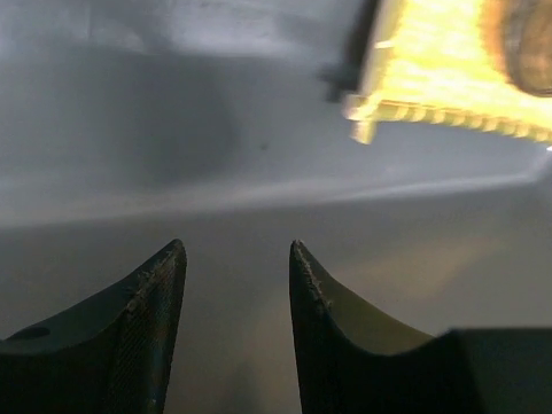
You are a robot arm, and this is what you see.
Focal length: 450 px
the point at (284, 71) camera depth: 18.2 cm.
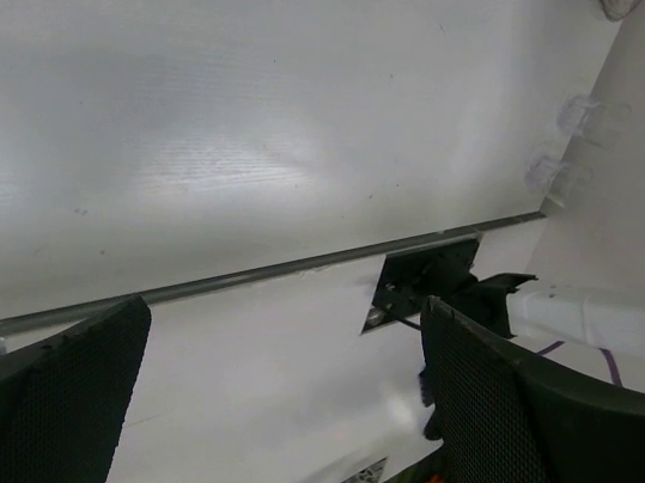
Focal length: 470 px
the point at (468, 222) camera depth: 68.0 cm.
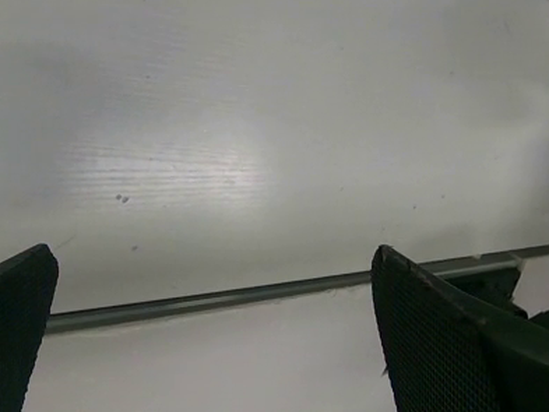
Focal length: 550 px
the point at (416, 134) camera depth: 49.2 cm.
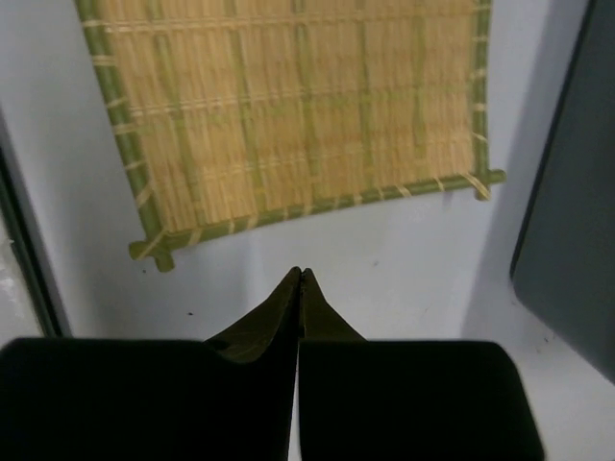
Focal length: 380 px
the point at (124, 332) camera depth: 22.5 cm.
